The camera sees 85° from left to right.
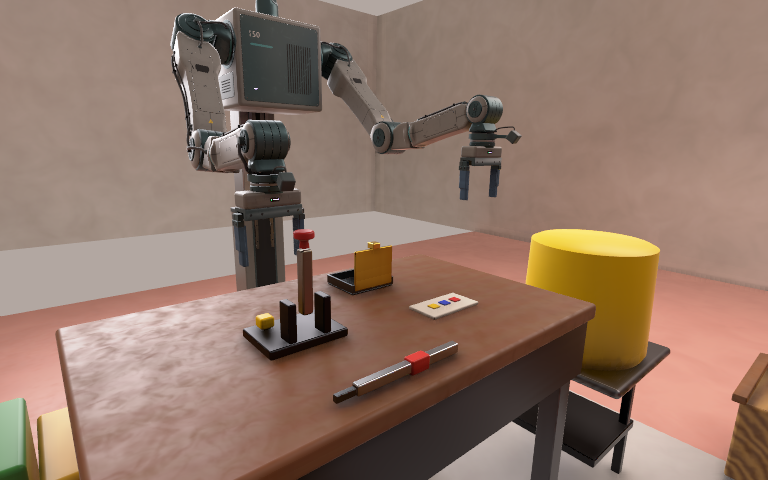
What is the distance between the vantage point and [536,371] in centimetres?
87.7

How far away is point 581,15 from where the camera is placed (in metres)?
4.485

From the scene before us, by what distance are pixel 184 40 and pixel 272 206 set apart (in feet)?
2.251

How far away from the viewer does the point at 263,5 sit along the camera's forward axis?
130.2cm

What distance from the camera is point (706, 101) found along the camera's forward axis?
12.356ft

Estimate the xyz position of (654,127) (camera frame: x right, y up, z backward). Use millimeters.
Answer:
(2646, 1100, -4100)

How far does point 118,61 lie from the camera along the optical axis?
15.731 ft

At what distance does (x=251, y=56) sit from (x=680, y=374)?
2.540 meters

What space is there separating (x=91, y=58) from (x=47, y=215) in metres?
1.802

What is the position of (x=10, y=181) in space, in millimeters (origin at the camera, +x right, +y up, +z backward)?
(-3908, 612, -4386)

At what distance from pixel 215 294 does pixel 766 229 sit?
4.610m

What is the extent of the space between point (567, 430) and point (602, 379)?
1.083 ft

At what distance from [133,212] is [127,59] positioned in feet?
5.841

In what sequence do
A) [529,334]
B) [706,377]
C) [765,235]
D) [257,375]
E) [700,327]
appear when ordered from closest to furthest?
[257,375], [529,334], [706,377], [700,327], [765,235]

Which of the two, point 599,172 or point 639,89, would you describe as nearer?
point 639,89

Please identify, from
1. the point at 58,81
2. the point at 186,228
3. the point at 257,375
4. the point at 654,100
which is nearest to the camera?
the point at 257,375

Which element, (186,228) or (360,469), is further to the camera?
(186,228)

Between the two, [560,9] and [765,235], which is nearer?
[765,235]

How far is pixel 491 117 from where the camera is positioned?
101.9 centimetres

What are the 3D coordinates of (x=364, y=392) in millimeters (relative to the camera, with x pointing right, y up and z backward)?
(-28, -221, -607)

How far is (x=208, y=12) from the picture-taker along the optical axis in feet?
17.391

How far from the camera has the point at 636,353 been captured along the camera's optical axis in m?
1.282

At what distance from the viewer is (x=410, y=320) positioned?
2.892ft
